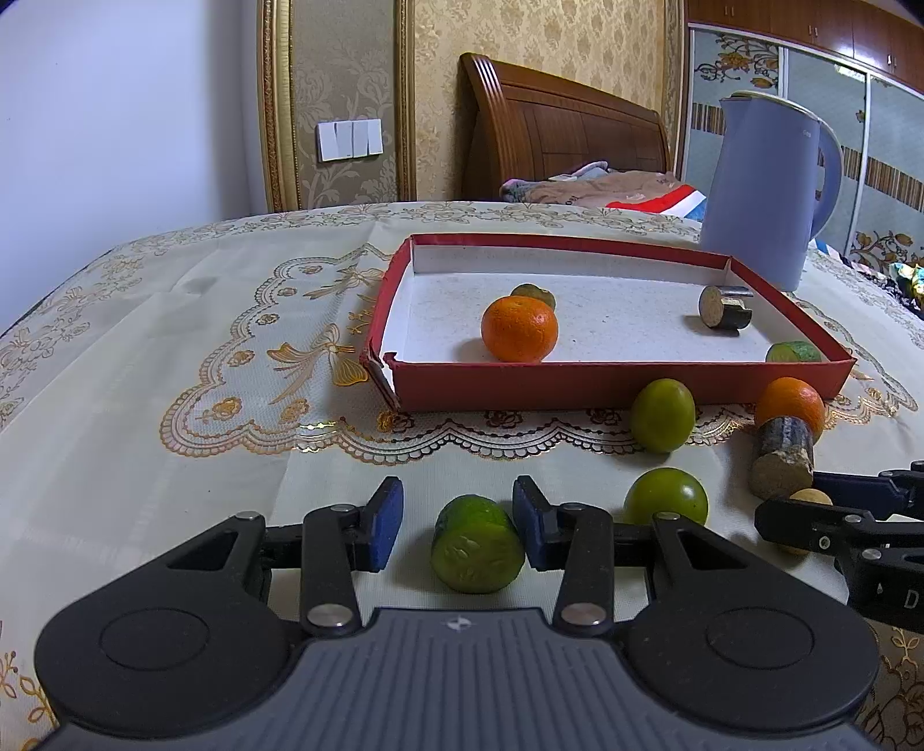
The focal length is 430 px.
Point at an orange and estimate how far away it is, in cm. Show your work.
Position in the image: (518, 327)
Endpoints: (481, 329), (557, 329)
Span in the image = 557 - 481 = 76 px
Actual span ≈ 4.3 cm
Distance = focal length · actual span / span in the image = 430 · 4.3 / 76 = 24.3 cm
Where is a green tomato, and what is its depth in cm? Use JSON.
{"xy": [665, 489], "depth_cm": 13.7}
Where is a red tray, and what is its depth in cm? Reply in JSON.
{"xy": [630, 327], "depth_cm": 29.0}
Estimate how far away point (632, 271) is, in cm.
36.1
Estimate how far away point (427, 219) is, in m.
0.52
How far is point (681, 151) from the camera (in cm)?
274.5
